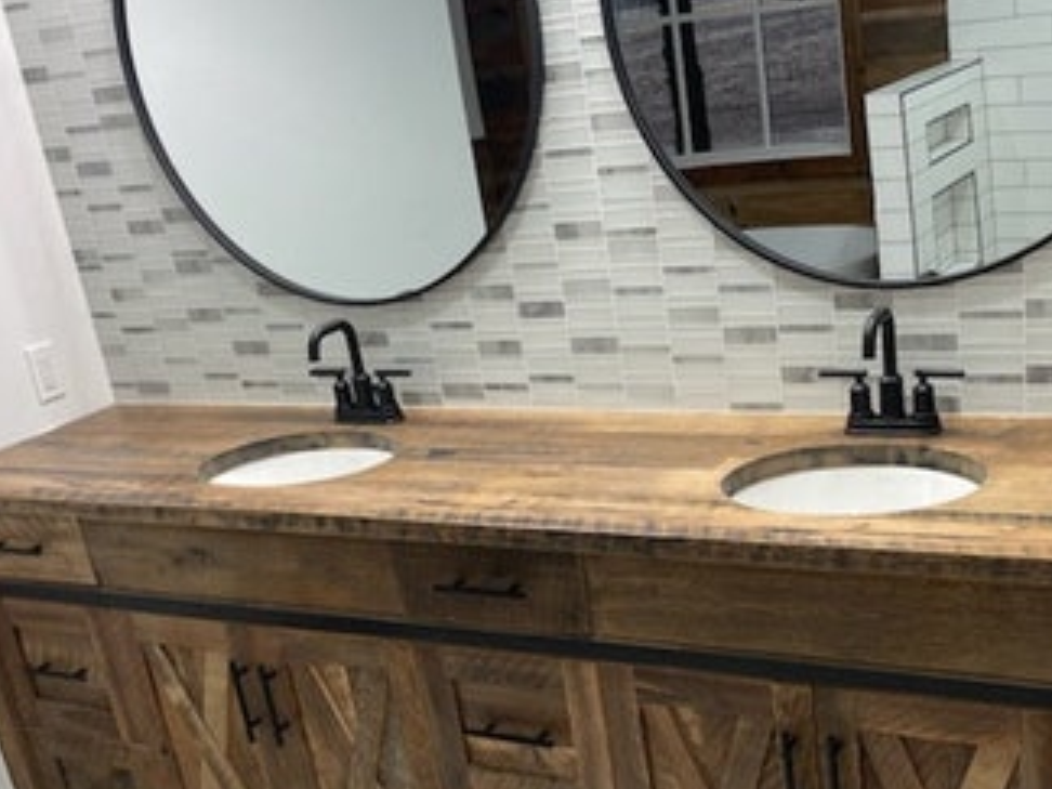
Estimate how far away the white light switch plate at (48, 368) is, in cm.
251.4
